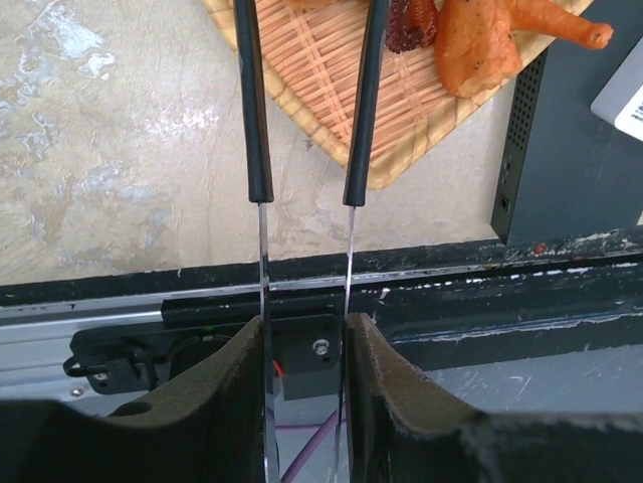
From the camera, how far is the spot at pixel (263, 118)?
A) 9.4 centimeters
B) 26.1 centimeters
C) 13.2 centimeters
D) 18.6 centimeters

C) 13.2 centimeters

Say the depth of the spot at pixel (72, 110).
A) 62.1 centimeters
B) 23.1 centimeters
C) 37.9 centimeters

B) 23.1 centimeters

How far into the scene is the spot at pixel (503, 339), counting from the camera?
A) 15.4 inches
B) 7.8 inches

A) 15.4 inches

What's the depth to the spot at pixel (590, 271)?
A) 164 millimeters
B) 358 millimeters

B) 358 millimeters

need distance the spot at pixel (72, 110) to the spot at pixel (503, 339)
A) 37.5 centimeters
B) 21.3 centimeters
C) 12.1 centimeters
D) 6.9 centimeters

A) 37.5 centimeters

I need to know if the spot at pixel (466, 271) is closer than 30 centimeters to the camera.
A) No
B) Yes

A) No

